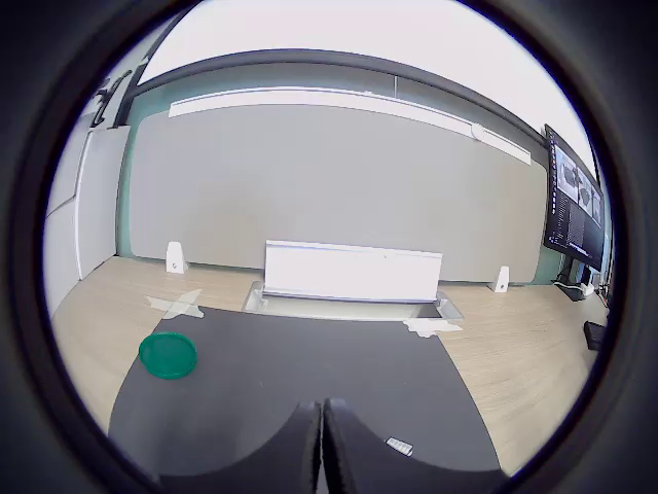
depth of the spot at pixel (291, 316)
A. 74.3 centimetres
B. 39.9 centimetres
B. 39.9 centimetres

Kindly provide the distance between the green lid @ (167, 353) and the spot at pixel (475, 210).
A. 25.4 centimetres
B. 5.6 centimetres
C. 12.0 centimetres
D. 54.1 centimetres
D. 54.1 centimetres

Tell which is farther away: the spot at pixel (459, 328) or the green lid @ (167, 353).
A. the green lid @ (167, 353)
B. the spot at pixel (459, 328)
B. the spot at pixel (459, 328)

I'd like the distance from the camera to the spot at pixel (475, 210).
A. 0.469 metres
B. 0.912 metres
A. 0.469 metres

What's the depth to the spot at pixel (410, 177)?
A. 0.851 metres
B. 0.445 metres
B. 0.445 metres

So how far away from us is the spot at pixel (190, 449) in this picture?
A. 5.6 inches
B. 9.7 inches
A. 5.6 inches

